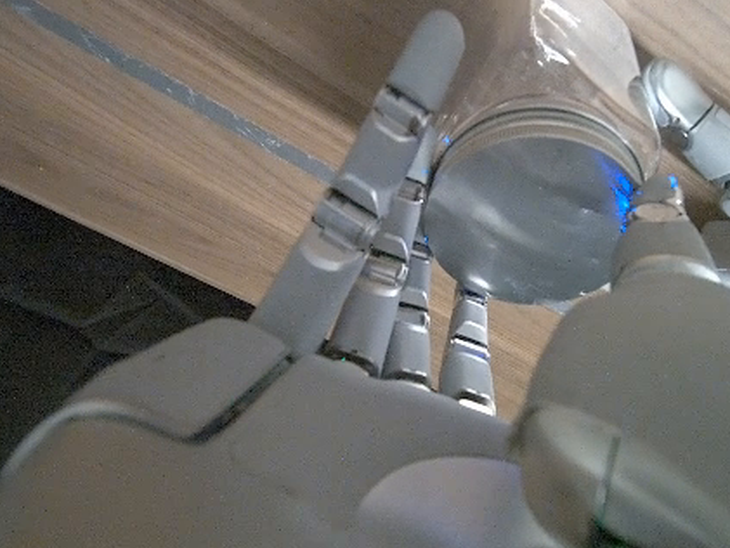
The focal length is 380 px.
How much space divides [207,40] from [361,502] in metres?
0.240

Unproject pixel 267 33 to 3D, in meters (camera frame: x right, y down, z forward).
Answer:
(-0.049, -0.116, 0.215)

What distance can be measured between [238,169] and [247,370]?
9.21 inches

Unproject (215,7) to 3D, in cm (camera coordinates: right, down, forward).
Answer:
(-7.4, -12.5, 21.4)

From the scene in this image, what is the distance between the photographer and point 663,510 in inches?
1.58

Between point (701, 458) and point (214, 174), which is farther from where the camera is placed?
point (214, 174)

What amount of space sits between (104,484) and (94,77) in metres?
0.277

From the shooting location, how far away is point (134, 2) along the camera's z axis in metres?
0.224

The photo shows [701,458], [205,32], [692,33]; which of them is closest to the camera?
[701,458]

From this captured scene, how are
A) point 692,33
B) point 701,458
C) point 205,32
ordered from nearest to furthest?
point 701,458 → point 692,33 → point 205,32

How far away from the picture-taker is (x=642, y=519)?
0.041 meters

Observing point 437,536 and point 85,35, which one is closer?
point 437,536

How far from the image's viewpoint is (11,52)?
268 mm

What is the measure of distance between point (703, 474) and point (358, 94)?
0.219m

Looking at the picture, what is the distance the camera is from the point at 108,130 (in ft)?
0.942

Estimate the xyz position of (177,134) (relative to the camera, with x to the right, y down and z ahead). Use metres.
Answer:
(-0.118, -0.083, 0.272)

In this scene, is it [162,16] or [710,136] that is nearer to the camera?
[710,136]

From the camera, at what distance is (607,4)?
15.8 cm

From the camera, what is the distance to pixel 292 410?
6.3 centimetres

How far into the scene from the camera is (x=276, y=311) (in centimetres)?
8.6

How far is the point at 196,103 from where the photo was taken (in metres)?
0.253
